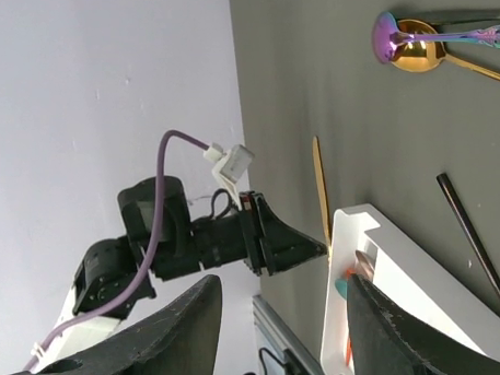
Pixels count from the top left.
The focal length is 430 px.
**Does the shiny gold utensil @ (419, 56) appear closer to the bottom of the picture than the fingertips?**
No.

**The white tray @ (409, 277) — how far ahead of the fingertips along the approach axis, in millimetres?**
121 millimetres forward.

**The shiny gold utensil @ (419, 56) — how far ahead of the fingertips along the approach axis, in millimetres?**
239 millimetres forward.

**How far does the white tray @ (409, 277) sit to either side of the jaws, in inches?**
That's 4.1 inches to the right.

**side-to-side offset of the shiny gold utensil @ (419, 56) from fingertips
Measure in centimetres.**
Roughly 10.4 centimetres to the right for the shiny gold utensil @ (419, 56).

